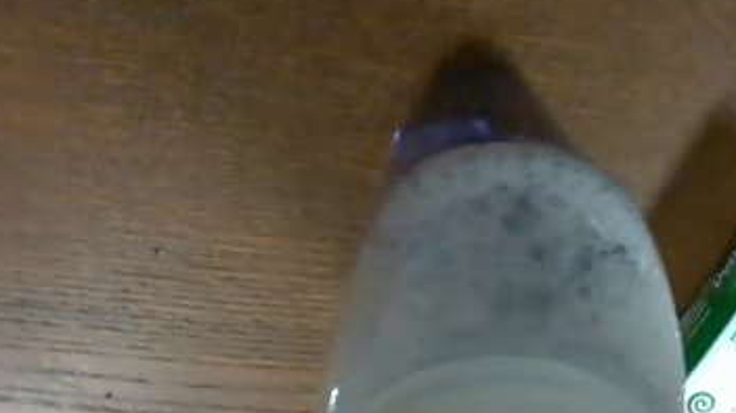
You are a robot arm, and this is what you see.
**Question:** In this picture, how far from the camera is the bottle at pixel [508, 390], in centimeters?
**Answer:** 7.4 cm

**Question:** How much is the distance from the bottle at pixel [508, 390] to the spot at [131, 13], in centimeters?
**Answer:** 14.4 cm

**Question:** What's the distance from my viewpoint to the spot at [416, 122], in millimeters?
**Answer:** 177 mm

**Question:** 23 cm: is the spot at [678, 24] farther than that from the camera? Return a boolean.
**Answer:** False

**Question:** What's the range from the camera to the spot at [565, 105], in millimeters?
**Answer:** 171 mm

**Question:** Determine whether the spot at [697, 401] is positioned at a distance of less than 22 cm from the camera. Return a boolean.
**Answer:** True

